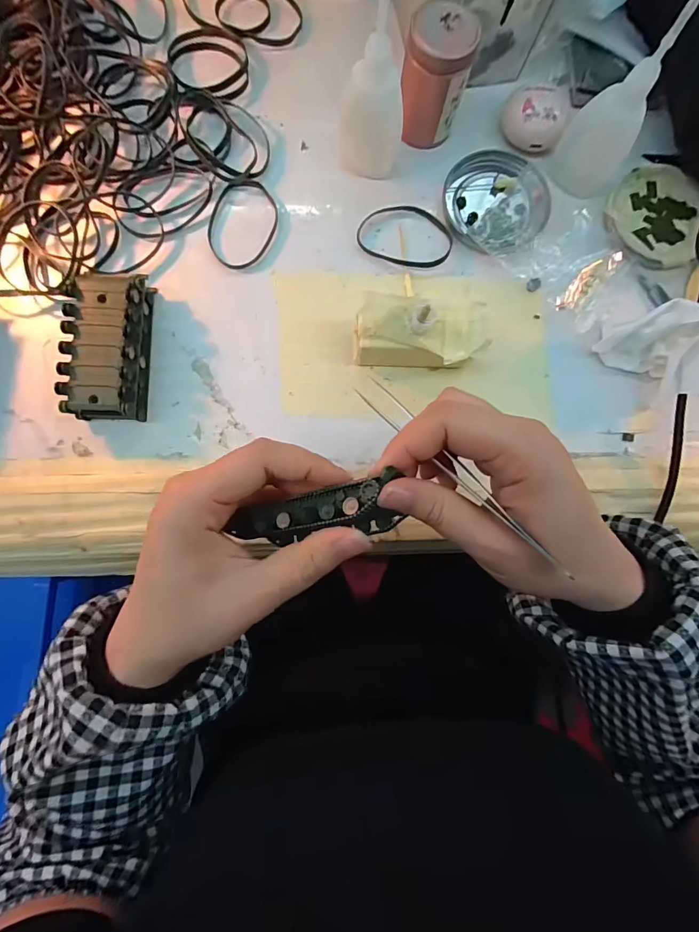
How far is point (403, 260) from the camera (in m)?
0.30
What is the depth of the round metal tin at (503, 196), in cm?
30.8
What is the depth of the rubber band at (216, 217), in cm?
30.0
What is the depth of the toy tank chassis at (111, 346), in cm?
27.1
